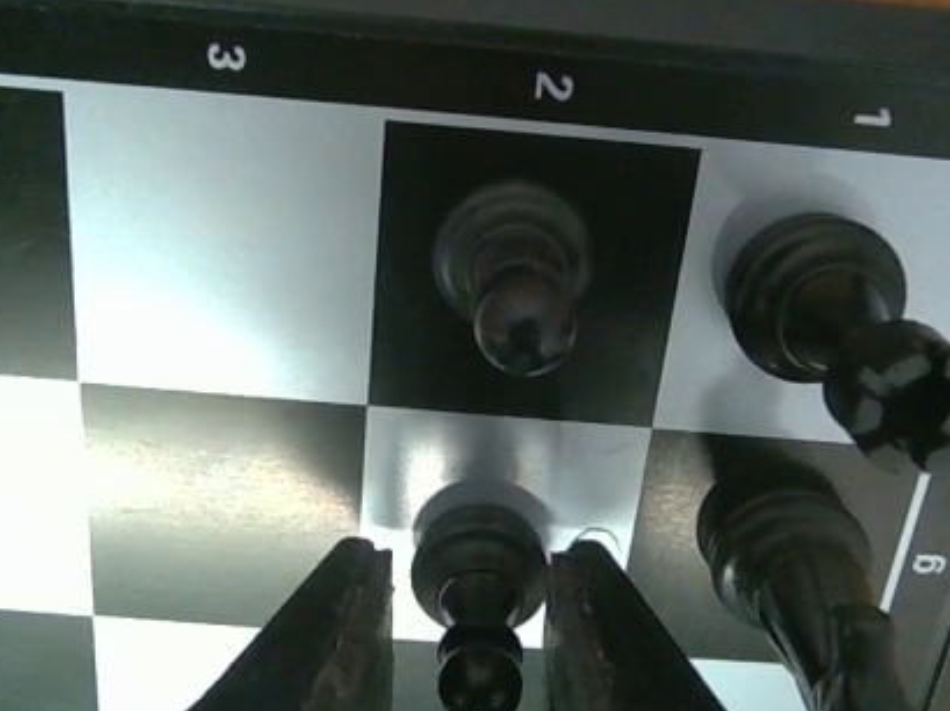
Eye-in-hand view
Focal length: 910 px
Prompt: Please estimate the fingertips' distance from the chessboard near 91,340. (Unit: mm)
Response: around 49 millimetres

